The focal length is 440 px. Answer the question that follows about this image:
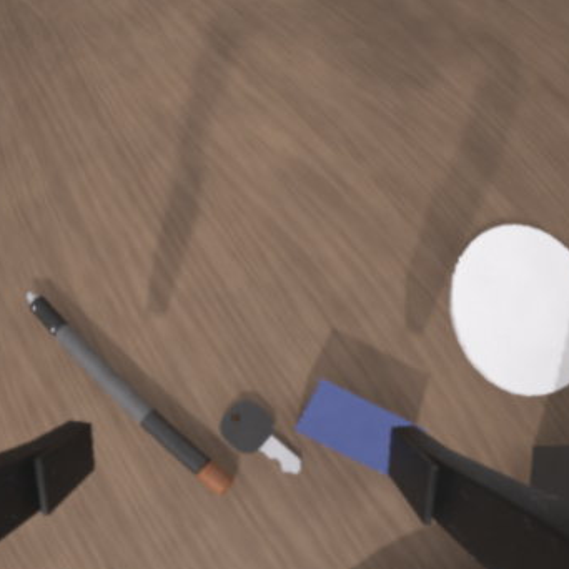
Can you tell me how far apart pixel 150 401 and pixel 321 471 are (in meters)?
0.081

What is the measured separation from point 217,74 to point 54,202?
124mm

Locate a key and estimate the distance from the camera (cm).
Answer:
(257, 435), 18.0 cm

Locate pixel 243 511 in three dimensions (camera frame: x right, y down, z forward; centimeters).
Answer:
(-1.6, 9.7, 17.1)

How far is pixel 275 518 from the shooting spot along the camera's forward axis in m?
0.170

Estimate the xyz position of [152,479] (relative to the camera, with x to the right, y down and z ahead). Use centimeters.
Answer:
(-5.7, 8.6, 17.5)

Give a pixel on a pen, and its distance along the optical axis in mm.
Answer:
[130, 398], 178 mm

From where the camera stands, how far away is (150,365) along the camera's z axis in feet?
0.631

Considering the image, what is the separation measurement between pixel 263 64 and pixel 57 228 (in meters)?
0.158

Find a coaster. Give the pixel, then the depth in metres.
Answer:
[523, 310], 0.195 metres

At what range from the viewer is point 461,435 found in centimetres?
18.1

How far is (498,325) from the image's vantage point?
193 millimetres

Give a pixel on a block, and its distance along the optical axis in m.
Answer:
(350,425), 0.167 m

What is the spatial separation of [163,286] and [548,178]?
223 millimetres

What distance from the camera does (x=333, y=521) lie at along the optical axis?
17.0 cm

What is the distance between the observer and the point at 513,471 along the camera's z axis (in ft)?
0.572

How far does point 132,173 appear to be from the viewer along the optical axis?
0.226 metres

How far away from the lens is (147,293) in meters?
0.204
